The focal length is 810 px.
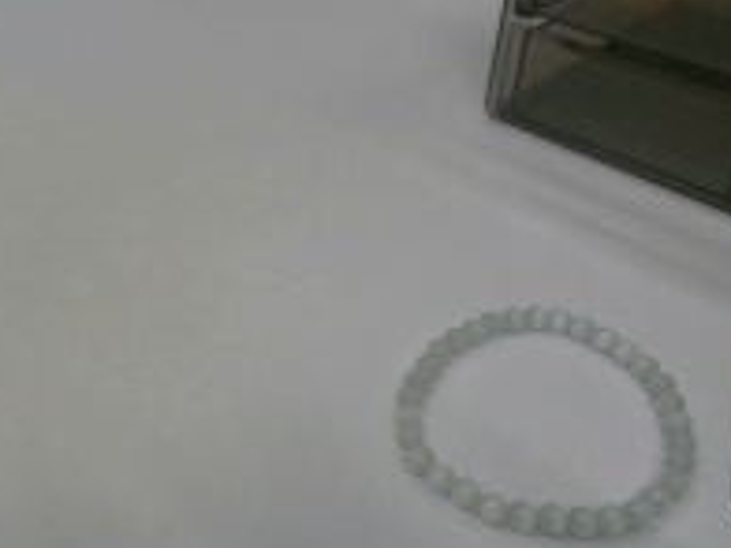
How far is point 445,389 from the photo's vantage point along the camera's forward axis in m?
0.19

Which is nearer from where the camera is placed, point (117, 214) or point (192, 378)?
point (192, 378)

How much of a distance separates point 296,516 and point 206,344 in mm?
54

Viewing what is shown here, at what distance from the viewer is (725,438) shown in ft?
0.61

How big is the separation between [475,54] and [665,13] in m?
0.10

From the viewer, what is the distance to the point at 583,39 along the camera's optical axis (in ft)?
0.83

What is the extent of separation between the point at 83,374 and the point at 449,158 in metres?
0.14

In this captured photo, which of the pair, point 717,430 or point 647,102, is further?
point 647,102

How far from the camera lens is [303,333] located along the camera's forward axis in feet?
0.66

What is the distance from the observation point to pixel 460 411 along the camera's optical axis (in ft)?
0.61

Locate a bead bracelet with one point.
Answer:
(546, 419)

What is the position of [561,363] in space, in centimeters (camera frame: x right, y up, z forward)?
(4.6, -2.1, 20.0)

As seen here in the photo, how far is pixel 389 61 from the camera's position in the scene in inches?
12.65

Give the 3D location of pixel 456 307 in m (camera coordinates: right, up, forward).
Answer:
(0.023, -0.009, 0.213)

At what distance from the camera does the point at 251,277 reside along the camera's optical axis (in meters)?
0.22

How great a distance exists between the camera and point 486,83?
0.31 m

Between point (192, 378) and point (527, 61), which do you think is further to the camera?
point (527, 61)

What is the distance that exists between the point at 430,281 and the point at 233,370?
60 millimetres
